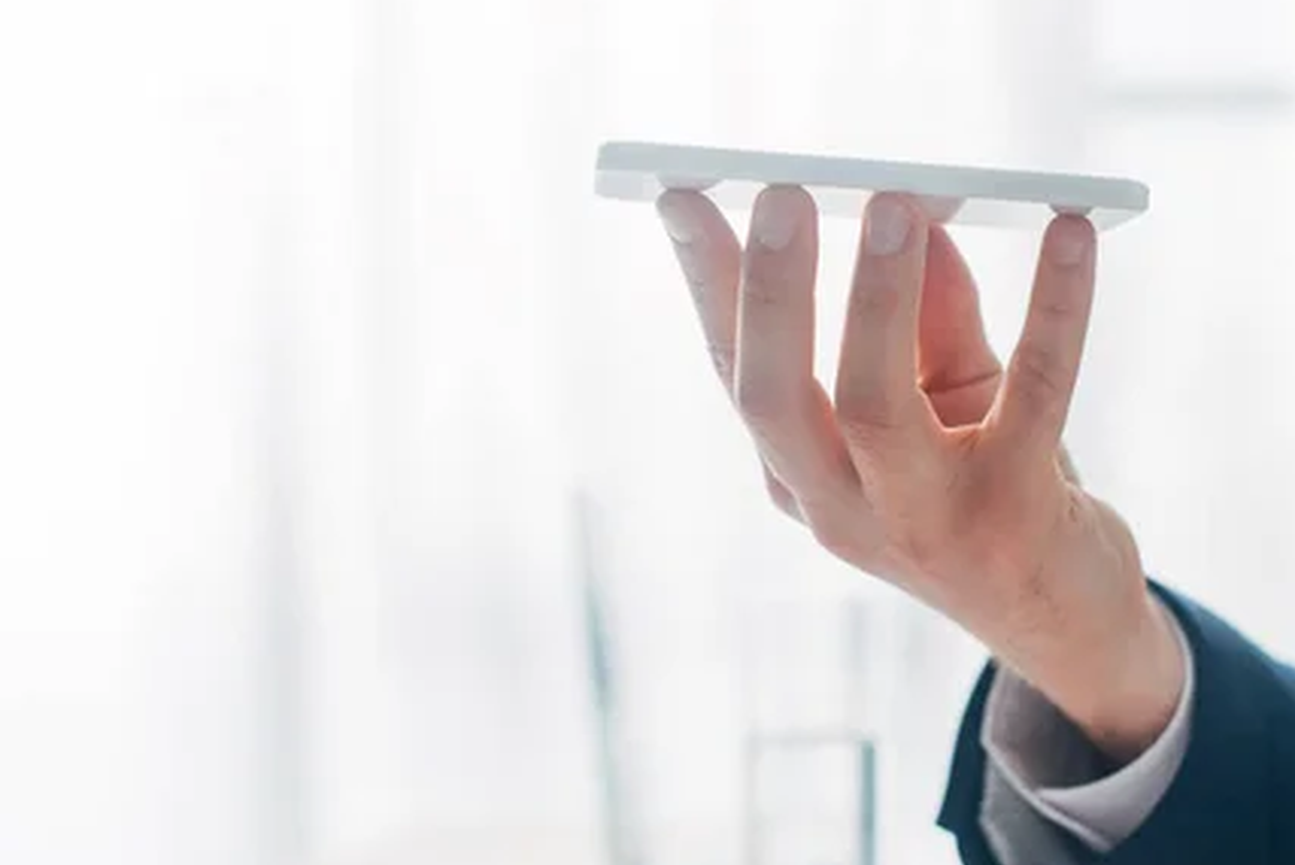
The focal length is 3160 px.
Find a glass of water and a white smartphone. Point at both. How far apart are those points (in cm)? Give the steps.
Glass of water: at (820, 827), depth ≈ 100.2 cm
White smartphone: at (868, 180), depth ≈ 81.6 cm
Gap in the image plane ≈ 19.1 cm
Depth gap = 100.2 − 81.6 = 18.6 cm
Straight-line distance = √(gap in the image plane² + depth gap²) = √(19.1² + 18.6²) = 26.7 cm
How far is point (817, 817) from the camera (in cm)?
100.3
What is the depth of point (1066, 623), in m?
0.927
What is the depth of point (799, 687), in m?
1.011
